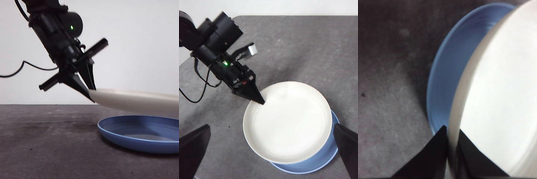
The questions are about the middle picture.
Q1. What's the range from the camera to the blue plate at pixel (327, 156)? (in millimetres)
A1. 372

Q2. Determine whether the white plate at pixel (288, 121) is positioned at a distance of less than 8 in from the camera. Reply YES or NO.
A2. NO

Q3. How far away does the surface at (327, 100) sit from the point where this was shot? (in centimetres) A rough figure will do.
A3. 47

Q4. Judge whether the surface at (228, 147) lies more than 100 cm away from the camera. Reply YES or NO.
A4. NO

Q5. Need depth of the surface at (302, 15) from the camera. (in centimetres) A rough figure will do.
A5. 80

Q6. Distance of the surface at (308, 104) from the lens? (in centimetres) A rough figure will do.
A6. 39

